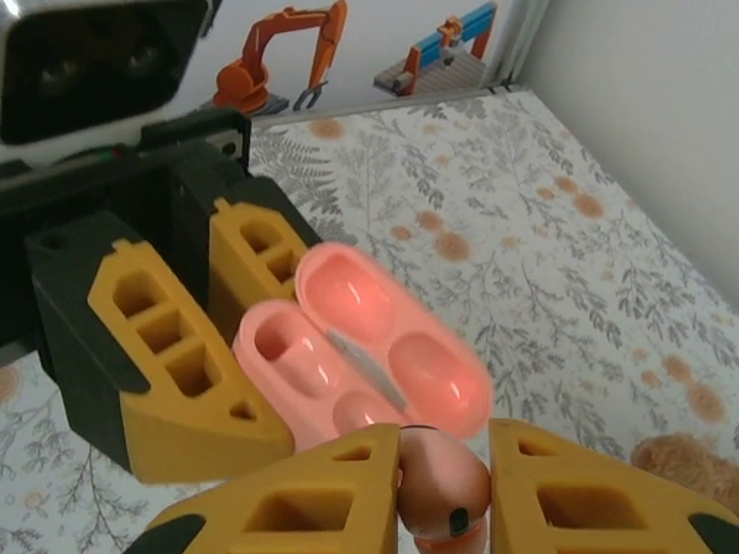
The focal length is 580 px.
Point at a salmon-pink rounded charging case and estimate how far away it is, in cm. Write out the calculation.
Location: (349, 358)
Opposite edges: (294, 439), (426, 308)
Apparent size = √((426 - 294)² + (439 - 308)²) = 186 px
Actual size ≈ 4.3 cm
Distance = focal length × actual size / apparent size = 580 × 4.3 / 186 = 13.4 cm
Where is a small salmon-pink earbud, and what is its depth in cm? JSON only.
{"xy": [444, 491], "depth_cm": 8.4}
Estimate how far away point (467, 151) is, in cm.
72.7
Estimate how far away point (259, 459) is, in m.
0.135
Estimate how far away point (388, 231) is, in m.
0.605
